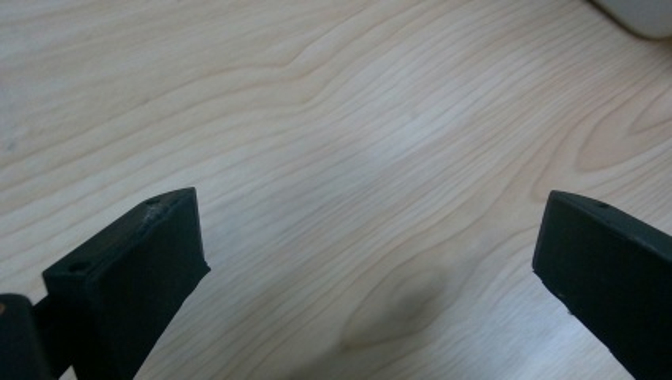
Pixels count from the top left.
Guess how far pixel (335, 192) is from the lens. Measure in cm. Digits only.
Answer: 14.1
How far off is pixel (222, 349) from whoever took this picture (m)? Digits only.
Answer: 0.115
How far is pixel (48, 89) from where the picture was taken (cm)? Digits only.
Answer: 15.5
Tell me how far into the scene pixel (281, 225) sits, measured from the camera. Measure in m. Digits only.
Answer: 0.134
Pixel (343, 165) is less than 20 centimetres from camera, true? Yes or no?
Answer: yes
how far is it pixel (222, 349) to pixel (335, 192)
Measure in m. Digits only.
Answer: 0.070
